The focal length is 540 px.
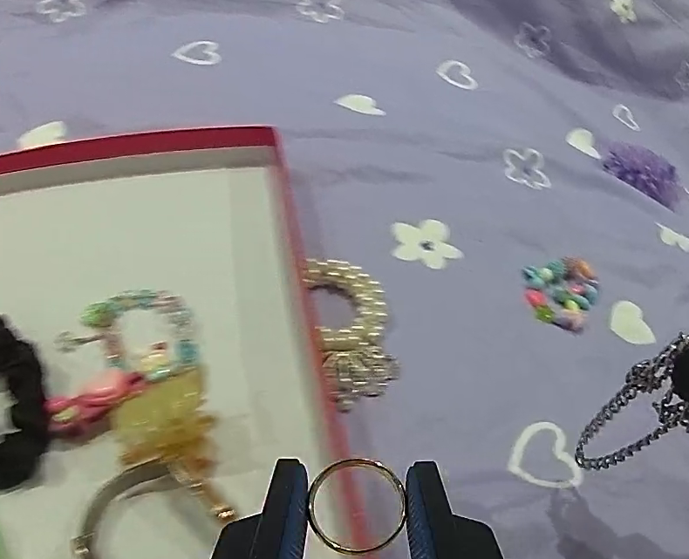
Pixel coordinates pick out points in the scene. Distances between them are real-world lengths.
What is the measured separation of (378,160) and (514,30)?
0.308 m

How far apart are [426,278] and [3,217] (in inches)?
10.28

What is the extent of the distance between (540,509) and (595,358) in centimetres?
11.6

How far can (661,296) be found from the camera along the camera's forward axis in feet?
1.123

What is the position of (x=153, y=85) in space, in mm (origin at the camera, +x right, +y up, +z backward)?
(-145, 152, -379)

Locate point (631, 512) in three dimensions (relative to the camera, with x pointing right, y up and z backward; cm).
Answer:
(13.5, -10.6, -20.9)

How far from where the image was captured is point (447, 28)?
20.34 inches

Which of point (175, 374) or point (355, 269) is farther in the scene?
point (355, 269)

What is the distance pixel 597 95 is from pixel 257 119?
0.422 metres

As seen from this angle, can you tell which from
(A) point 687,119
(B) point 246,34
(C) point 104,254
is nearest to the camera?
(C) point 104,254

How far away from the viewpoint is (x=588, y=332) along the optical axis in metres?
0.303

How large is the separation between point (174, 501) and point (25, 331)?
119 mm

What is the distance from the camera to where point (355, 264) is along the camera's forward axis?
0.301m

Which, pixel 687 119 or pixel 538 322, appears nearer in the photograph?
pixel 538 322

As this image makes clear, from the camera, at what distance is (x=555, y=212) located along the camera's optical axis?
383 millimetres

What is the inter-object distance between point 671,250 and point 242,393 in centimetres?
35.4

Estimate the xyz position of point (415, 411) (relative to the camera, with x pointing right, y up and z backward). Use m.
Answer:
(0.032, -0.060, -0.239)

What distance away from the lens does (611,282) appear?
1.114 ft

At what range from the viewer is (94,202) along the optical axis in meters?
0.300

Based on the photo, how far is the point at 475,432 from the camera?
236mm

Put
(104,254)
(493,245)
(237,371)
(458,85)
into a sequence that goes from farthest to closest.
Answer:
(458,85)
(493,245)
(104,254)
(237,371)

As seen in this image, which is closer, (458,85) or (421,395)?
(421,395)

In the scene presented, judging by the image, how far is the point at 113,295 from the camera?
0.254 metres
